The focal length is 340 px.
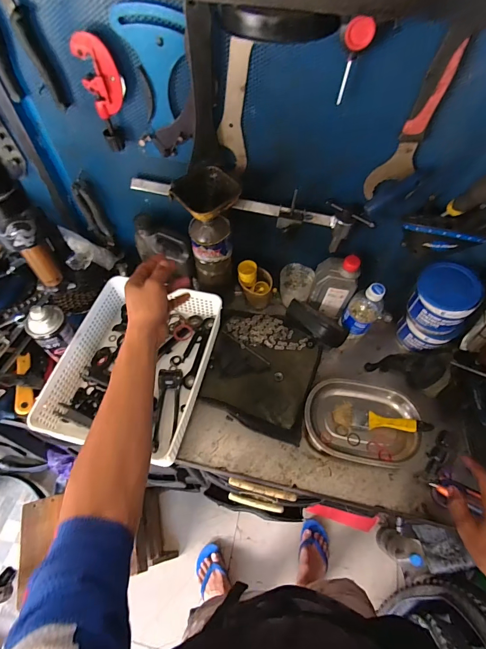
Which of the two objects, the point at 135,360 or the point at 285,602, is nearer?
the point at 135,360

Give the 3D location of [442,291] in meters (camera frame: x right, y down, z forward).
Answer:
(0.360, -0.060, 0.611)

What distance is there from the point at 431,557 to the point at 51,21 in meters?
1.492

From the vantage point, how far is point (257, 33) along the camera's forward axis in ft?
0.765

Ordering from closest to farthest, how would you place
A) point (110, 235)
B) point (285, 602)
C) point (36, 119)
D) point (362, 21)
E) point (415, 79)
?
point (362, 21)
point (415, 79)
point (285, 602)
point (36, 119)
point (110, 235)

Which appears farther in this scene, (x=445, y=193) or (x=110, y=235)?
(x=110, y=235)

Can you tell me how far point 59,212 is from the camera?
0.726 m

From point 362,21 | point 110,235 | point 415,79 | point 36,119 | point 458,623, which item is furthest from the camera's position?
point 458,623

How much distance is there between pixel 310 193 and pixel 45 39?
17.05 inches

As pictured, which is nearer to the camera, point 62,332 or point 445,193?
point 445,193

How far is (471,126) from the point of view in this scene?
0.439m

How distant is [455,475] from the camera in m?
0.604

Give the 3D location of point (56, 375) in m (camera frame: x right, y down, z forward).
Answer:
(-0.327, 0.090, 0.592)

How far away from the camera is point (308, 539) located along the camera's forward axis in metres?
1.230

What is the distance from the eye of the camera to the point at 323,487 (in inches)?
23.39

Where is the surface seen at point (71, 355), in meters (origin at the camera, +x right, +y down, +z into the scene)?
(-0.313, 0.057, 0.617)

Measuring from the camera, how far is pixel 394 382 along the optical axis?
2.327ft

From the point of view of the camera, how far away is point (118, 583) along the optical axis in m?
0.307

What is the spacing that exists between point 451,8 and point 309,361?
552 mm

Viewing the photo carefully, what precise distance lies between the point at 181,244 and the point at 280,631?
1.918 feet

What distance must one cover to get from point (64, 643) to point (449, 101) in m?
0.650

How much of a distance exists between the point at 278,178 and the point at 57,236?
355 mm

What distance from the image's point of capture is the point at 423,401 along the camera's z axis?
0.679 metres
